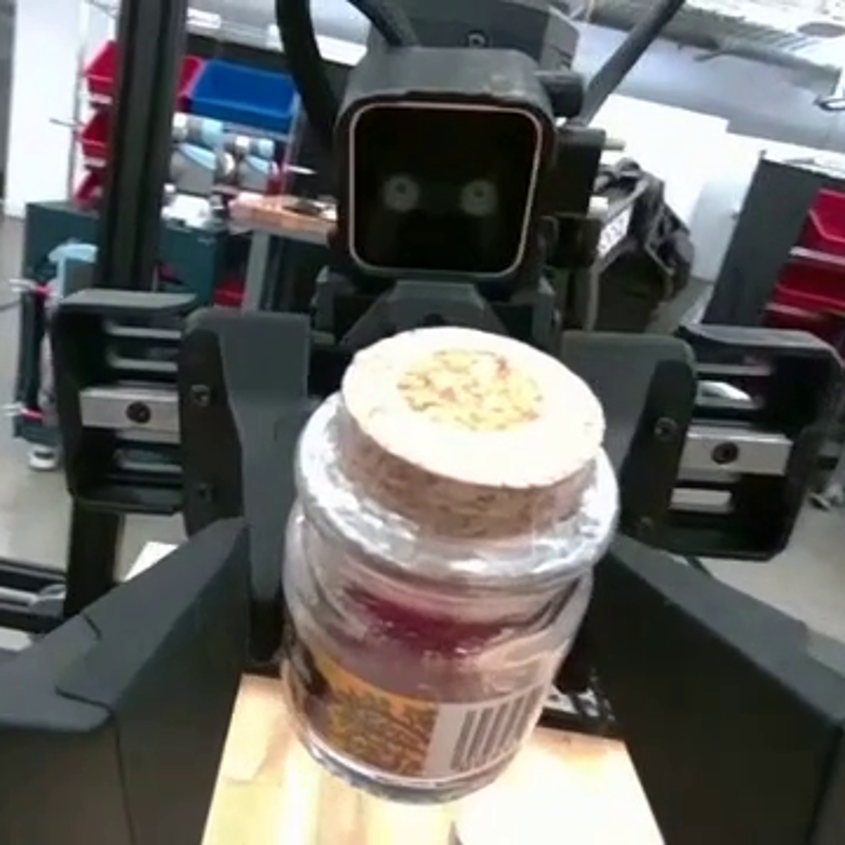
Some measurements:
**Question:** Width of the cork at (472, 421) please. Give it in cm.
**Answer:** 2.7 centimeters

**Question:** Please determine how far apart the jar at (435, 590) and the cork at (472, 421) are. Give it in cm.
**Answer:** 1.8 centimeters

